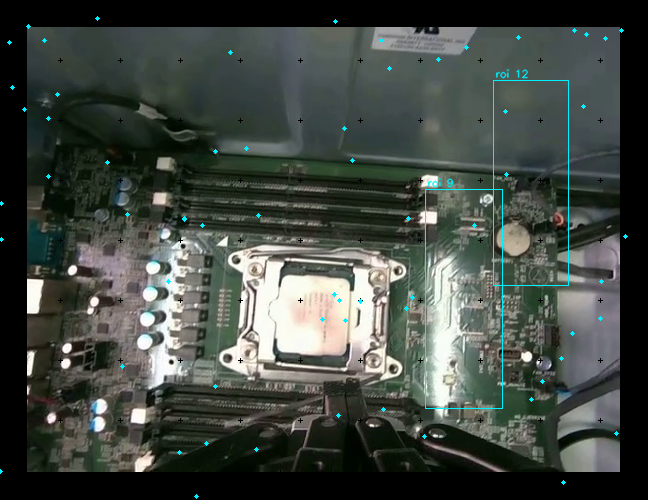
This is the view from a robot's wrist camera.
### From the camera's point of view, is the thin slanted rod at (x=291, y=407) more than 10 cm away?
yep

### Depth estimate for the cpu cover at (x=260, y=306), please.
That's 20.5 cm.

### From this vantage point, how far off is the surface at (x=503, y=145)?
The camera is 18.8 cm from the surface at (x=503, y=145).

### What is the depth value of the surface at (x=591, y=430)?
Estimated at 21.3 cm.

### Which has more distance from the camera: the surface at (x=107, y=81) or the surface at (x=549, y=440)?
That would be the surface at (x=549, y=440).

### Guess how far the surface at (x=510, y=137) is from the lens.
The surface at (x=510, y=137) sits about 17.9 cm away.

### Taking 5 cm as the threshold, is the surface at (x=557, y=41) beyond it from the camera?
yep

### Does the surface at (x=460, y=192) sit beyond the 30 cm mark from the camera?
nope

